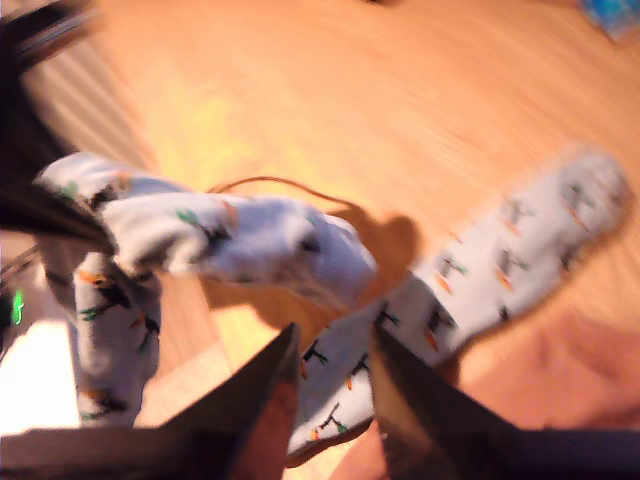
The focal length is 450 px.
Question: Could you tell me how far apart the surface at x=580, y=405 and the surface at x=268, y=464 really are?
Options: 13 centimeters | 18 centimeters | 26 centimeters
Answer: 26 centimeters

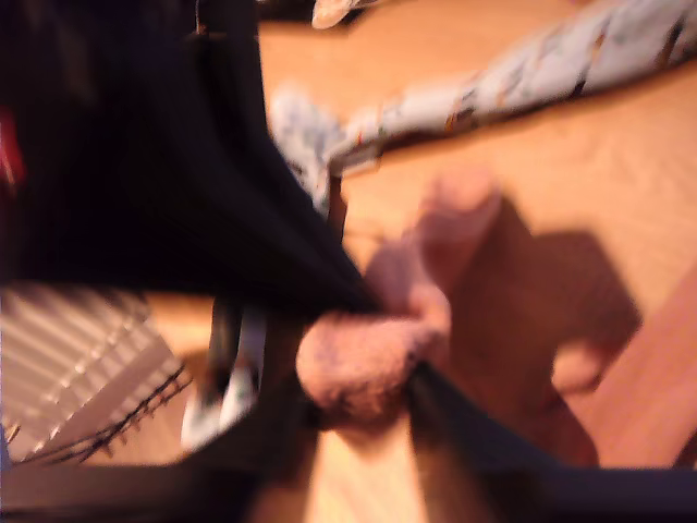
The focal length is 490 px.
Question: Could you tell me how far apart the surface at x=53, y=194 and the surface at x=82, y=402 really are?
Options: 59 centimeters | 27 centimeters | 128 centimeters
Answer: 128 centimeters

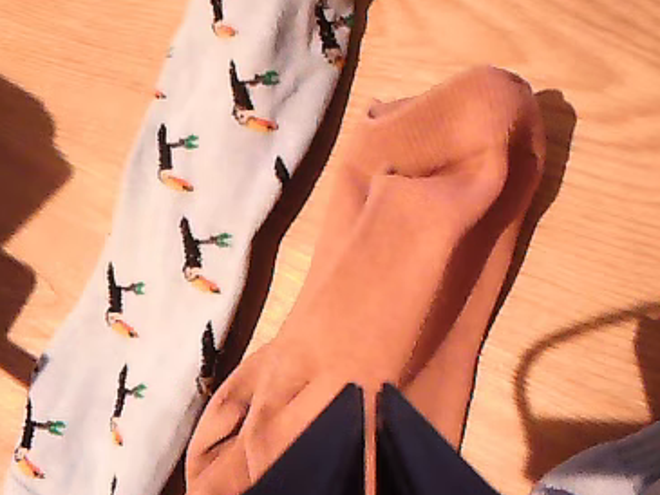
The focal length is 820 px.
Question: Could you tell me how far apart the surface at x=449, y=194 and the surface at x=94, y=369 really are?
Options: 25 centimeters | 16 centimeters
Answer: 16 centimeters

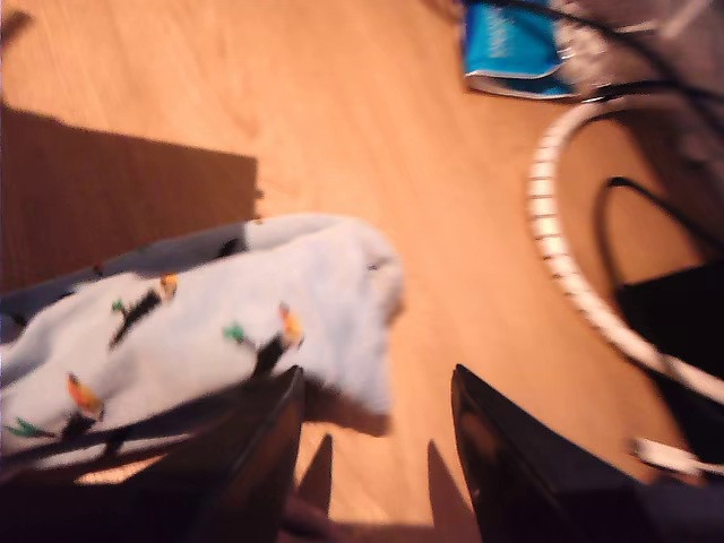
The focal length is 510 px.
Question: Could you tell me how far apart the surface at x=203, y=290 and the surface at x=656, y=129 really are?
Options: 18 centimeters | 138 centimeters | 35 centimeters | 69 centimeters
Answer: 35 centimeters

